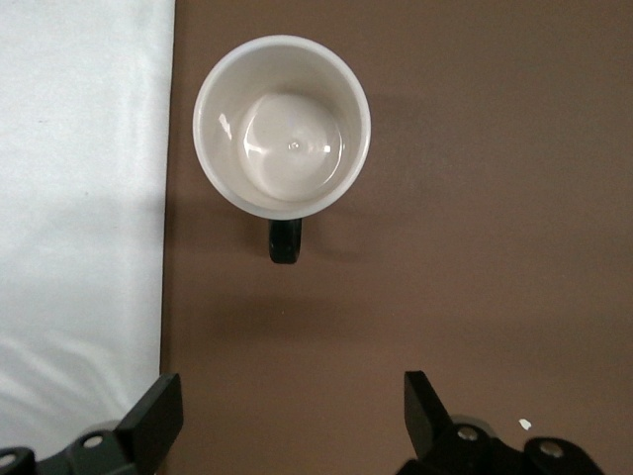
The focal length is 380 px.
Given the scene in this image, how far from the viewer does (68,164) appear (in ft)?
0.952

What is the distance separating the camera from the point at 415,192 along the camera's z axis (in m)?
0.288

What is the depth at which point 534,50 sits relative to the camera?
27.2cm

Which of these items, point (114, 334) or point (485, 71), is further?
point (114, 334)

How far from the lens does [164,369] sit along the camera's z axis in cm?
31.2

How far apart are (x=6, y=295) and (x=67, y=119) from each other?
0.494ft

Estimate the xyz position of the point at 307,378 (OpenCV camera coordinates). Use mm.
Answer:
(-9, 113, 311)

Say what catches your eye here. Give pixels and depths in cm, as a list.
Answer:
- cream-white ceramic mug (281, 128): 28.3 cm

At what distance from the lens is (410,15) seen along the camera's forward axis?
0.889 feet

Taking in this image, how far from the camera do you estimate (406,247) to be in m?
0.294

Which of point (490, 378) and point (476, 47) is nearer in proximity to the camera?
point (476, 47)

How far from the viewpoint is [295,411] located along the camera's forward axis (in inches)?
12.39

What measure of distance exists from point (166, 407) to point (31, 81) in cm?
28.0

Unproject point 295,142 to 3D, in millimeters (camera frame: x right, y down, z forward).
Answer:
(-17, -71, 285)

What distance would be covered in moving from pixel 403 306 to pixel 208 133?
19.1 cm

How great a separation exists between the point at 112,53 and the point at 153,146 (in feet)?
0.237

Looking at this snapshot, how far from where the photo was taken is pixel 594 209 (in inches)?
11.28

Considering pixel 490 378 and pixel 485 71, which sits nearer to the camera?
pixel 485 71
